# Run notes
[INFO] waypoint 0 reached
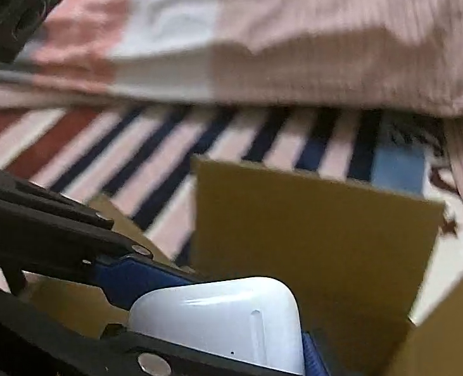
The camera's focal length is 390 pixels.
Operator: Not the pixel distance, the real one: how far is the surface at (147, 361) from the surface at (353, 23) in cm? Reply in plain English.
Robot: The distance of the surface at (147, 361) from the surface at (353, 23) is about 46.0 cm.
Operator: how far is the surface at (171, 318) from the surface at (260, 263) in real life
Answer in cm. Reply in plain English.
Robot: In the real scene, the surface at (260, 263) and the surface at (171, 318) are separated by 11.1 cm, point to point.
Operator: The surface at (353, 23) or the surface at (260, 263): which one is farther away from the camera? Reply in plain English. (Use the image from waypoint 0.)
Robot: As for the surface at (353, 23) and the surface at (260, 263), the farther away is the surface at (353, 23).
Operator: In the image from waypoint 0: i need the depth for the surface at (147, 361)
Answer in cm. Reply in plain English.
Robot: The surface at (147, 361) lies at roughly 6.9 cm from the camera.
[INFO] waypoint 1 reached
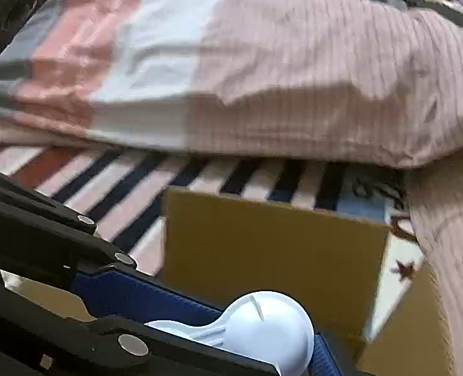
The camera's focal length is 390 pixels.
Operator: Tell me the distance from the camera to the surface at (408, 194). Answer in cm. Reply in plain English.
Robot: Measured from the camera, the surface at (408, 194) is 53.1 cm away.
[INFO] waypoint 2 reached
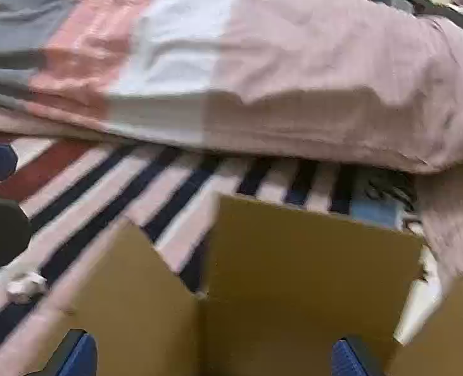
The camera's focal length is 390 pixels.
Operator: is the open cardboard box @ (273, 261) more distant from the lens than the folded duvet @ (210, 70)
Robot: No.
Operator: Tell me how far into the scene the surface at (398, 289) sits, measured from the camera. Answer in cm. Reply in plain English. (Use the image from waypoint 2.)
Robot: Looking through the camera, the surface at (398, 289) is about 21.4 cm away.
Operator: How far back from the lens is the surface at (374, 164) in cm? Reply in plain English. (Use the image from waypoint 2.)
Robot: The distance from the camera to the surface at (374, 164) comes out to 51.6 cm.
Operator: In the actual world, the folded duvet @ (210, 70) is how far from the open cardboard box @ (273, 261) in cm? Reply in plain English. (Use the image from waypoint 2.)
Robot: From the folded duvet @ (210, 70) to the open cardboard box @ (273, 261) it is 39.2 cm.
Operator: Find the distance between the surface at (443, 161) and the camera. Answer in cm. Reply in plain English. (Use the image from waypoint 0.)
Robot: The surface at (443, 161) is at a depth of 46.6 cm.
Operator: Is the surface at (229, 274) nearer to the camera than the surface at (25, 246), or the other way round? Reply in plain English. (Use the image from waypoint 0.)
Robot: Checking the surface at (25, 246) against the surface at (229, 274), the one with less depth is the surface at (25, 246).
